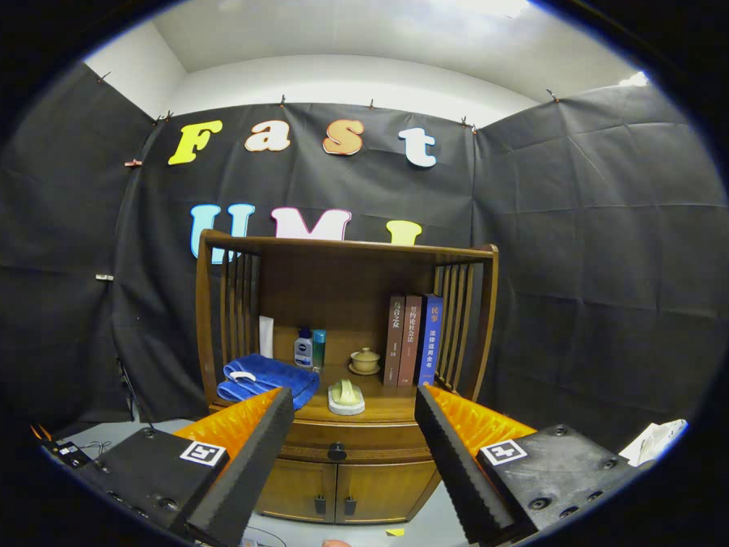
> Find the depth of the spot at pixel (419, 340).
roughly 623 mm
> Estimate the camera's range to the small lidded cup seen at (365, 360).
roughly 675 mm
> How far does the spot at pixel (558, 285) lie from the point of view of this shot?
roughly 778 mm
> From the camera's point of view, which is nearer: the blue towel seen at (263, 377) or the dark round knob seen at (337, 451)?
the dark round knob
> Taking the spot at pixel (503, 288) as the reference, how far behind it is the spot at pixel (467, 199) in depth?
roughly 201 mm
